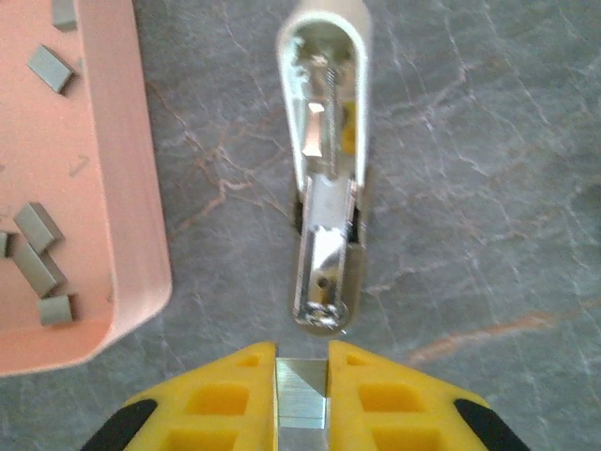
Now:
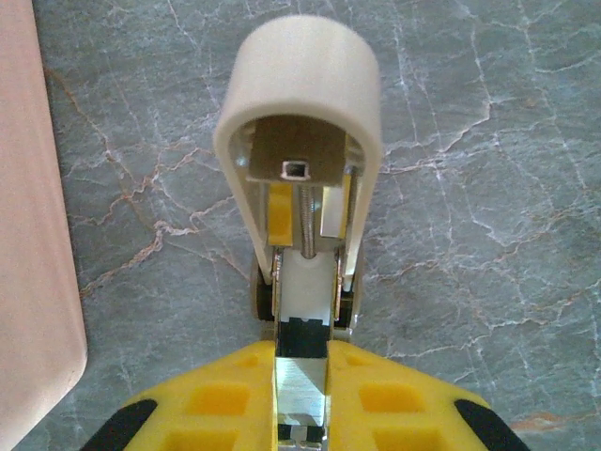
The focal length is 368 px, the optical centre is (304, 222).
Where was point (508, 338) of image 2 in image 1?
[498, 250]
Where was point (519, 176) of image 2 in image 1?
[493, 120]
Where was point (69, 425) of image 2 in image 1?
[158, 342]
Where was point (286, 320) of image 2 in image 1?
[313, 229]
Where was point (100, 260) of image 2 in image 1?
[181, 212]
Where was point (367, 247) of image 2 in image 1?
[378, 184]
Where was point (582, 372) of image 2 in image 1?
[565, 274]
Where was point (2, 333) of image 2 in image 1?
[126, 239]
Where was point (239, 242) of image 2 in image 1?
[282, 190]
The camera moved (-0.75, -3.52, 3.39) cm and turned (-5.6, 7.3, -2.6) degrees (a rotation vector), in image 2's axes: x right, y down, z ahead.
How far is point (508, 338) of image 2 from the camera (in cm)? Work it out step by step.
In image 1: (498, 250)
Lens distortion: small
Without the rotation = (498, 250) rotated by (5.6, -7.3, 2.6) degrees = (440, 221)
Parallax in y = 221 - 338 = -117 px
Pixels from centre = 221 - 222 = -1 px
Depth = (focal length × move down - pixels from centre × move ahead) / parallax = (368 × (-3.52) - (-1) × 3.39) / (-117) = (-1295.36 - (-3.39)) / (-117) = -1291.97 / (-117) = 11.0 cm
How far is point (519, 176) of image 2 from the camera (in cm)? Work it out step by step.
In image 1: (493, 120)
Lens distortion: small
Without the rotation = (493, 120) rotated by (5.6, -7.3, 2.6) degrees = (447, 95)
Parallax in y = 95 - 176 = -81 px
Pixels from centre = 95 - 222 = -127 px
Depth = (focal length × move down - pixels from centre × move ahead) / parallax = (368 × (-3.52) - (-127) × 3.39) / (-81) = (-1295.36 - (-430.53)) / (-81) = -864.83 / (-81) = 10.7 cm
